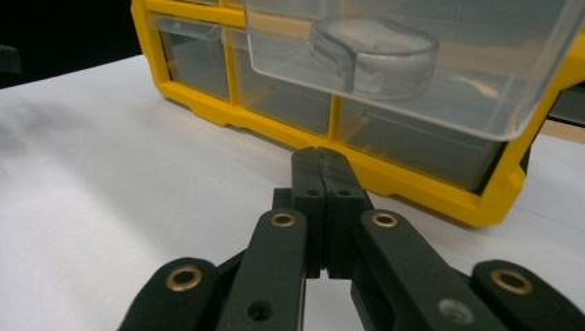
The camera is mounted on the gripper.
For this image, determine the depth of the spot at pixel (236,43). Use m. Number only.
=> 0.267
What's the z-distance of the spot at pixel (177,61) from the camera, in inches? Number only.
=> 13.7
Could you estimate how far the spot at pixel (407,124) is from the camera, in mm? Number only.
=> 213
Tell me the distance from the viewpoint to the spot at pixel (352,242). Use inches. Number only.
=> 3.3
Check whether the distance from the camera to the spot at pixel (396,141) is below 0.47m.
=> Yes.
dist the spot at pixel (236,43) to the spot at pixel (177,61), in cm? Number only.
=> 11.7
